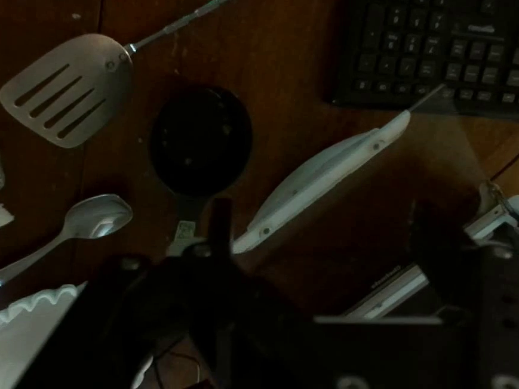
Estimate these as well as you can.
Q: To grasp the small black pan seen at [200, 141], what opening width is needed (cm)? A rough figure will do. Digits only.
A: 9
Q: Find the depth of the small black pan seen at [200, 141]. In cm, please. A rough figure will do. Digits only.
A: 37
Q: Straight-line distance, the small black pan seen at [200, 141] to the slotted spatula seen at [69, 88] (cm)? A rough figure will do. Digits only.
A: 11
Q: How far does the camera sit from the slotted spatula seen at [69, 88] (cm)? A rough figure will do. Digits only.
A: 33
